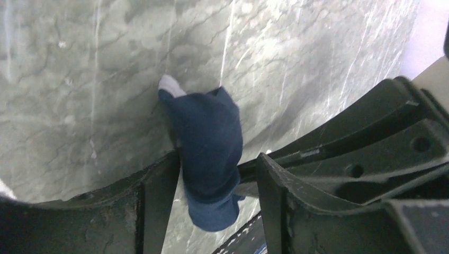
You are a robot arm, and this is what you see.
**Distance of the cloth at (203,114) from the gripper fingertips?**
Estimated at 4 cm.

